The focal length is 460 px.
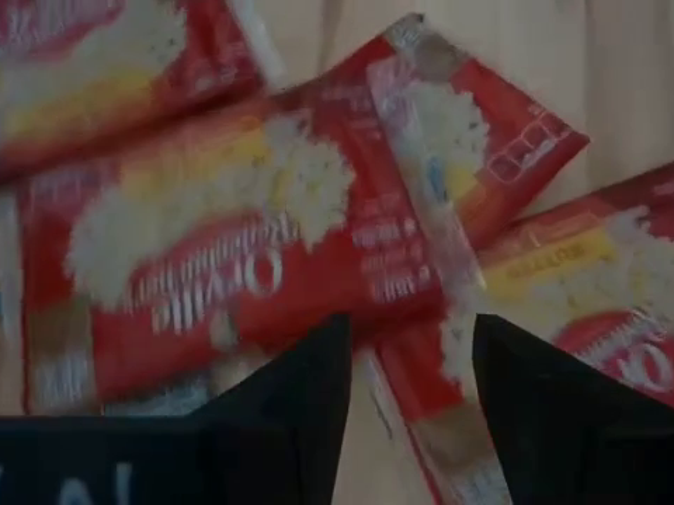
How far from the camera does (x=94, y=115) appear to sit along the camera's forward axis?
20.6 cm

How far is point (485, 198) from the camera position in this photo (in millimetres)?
182

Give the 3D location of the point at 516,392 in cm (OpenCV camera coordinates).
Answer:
(3.2, 2.5, 7.9)

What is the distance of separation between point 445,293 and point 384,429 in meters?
0.059

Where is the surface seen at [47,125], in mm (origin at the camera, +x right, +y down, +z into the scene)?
(-123, -54, 204)

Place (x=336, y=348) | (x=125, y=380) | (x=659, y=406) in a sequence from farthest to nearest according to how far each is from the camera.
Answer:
(x=125, y=380), (x=336, y=348), (x=659, y=406)

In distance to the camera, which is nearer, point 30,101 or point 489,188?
point 489,188

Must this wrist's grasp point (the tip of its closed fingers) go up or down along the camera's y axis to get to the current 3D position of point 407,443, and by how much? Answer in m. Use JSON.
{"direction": "down", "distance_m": 0.055}

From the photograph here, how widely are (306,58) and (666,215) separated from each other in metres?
0.181

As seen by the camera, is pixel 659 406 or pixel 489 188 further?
pixel 489 188

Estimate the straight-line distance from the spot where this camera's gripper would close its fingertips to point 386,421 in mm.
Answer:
83

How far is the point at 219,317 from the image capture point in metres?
0.165

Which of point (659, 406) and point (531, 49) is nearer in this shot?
point (659, 406)

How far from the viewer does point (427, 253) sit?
0.162 metres

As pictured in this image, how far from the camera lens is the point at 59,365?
0.173 metres

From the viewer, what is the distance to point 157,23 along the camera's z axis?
220mm

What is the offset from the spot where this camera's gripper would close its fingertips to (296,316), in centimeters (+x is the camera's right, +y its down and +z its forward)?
(-3.4, 0.2, 5.4)

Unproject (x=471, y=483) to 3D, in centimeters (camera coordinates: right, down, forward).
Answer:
(4.9, 8.4, 16.0)

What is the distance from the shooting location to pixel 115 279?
7.00 inches

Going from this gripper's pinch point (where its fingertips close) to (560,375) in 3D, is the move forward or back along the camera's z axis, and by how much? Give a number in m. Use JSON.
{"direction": "back", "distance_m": 0.039}

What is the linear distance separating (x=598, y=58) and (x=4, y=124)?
278 millimetres

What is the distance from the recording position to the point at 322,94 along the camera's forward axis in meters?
0.191

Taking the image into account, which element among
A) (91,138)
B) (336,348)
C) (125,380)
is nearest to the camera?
(336,348)

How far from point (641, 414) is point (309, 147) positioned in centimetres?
14.8

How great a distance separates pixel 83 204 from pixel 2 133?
2.06 inches

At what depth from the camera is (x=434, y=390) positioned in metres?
0.170

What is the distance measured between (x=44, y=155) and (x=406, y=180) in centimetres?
15.2
